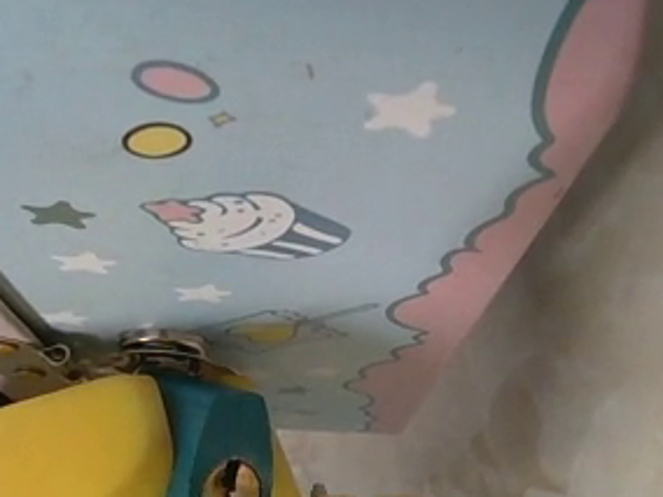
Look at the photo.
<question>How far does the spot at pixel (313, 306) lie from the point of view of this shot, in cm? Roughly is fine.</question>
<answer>It's about 12 cm away.</answer>
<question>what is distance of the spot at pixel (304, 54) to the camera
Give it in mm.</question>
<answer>The depth is 68 mm.</answer>
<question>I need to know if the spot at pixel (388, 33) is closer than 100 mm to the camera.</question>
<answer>yes</answer>
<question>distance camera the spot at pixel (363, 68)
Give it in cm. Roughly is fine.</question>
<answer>Somewhere near 7 cm.</answer>
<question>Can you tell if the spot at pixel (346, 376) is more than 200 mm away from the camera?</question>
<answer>no</answer>
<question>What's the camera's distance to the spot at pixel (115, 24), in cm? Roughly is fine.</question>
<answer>7 cm or so.</answer>
